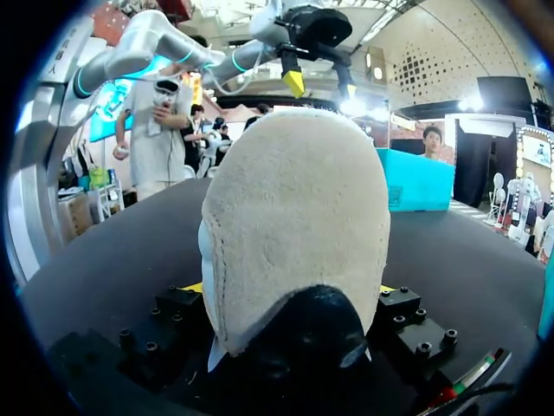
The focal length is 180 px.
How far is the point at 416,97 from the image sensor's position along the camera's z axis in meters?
4.486

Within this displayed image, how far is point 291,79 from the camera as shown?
20.0 centimetres

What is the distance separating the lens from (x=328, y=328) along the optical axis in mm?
46

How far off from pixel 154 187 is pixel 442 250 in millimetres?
1094

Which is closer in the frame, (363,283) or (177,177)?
(363,283)

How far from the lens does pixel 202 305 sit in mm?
75

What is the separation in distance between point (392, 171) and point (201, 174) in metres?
3.299

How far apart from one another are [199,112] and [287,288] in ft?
10.038

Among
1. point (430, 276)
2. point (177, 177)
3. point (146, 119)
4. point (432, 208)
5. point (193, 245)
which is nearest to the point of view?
point (430, 276)

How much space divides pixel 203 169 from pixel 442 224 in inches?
134.40

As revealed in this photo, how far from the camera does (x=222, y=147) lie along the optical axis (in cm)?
293.7

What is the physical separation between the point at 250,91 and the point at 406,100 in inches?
229.32

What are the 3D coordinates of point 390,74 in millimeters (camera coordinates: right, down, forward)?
(3681, -4997, 4391)

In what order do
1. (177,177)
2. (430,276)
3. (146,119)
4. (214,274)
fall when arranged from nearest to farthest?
(214,274) < (430,276) < (146,119) < (177,177)

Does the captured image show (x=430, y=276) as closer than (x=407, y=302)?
No

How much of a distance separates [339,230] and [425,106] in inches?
304.86

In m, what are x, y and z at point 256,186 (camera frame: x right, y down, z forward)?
(-0.009, -0.007, 0.051)

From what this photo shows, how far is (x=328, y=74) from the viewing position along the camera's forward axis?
5065 mm

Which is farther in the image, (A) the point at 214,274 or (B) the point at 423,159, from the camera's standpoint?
(B) the point at 423,159

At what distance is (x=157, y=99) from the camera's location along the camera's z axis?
654 mm

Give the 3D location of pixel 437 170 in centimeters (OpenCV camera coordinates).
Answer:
(39.6, -11.4, 35.7)

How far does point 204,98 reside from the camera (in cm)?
483.8

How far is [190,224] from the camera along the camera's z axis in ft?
0.919
